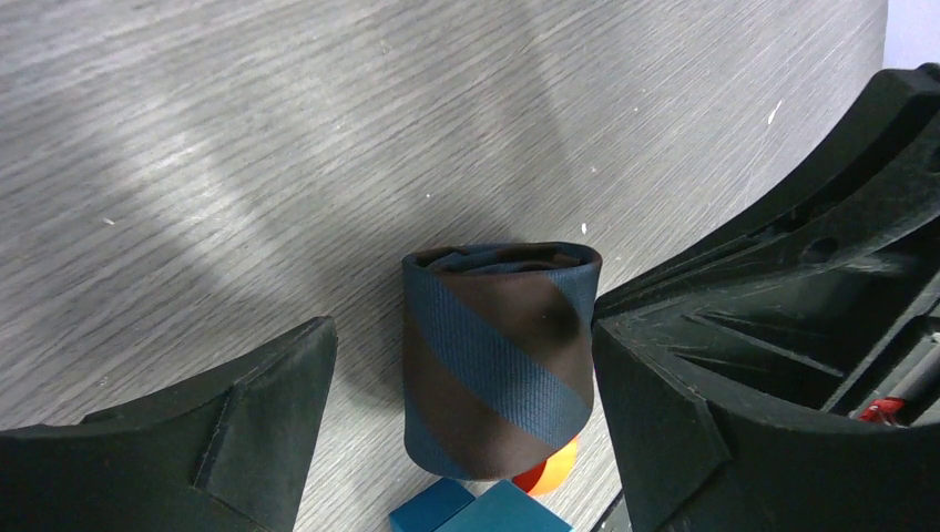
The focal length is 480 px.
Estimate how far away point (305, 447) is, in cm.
12.2
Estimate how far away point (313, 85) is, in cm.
14.5
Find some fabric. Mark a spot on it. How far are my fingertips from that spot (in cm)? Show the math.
Where the fingertips would meet: pixel (459, 326), depth ~ 14.9 cm
Fabric: pixel (498, 298), depth ~ 13.7 cm
Ahead = object depth - fingertip depth = 13.7 - 14.9 = -1.2 cm
Right of the fingertips ~ 1.1 cm
Down from the fingertips ~ -0.9 cm
Total distance = sqrt(ahead**2 + right**2 + down**2) = sqrt((-1.2)**2 + 1.1**2 + (-0.9)**2) = 1.9 cm
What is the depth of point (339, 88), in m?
0.150
